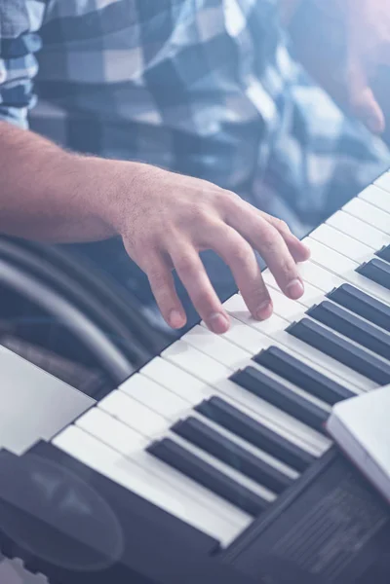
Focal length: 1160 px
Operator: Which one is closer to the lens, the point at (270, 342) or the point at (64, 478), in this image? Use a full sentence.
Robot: When the point at (270, 342) and the point at (64, 478) are compared by distance to the camera, the closer is the point at (64, 478).
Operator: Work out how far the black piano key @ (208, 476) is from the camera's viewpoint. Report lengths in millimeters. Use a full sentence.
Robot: Along the camera's viewing axis, the black piano key @ (208, 476) is 747 millimetres out.
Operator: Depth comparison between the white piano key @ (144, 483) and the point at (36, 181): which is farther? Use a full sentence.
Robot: Between the white piano key @ (144, 483) and the point at (36, 181), the more distant from the lens is the point at (36, 181).
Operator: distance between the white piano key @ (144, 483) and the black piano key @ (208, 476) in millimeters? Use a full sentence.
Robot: Between the white piano key @ (144, 483) and the black piano key @ (208, 476), the distance is 41 millimetres.
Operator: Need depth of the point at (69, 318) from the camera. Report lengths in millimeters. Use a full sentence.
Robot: In camera coordinates, the point at (69, 318) has a depth of 1027 millimetres.
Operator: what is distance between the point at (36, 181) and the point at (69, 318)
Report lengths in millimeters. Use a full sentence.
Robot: The 3D distance between the point at (36, 181) and the point at (69, 318) comes to 127 millimetres.
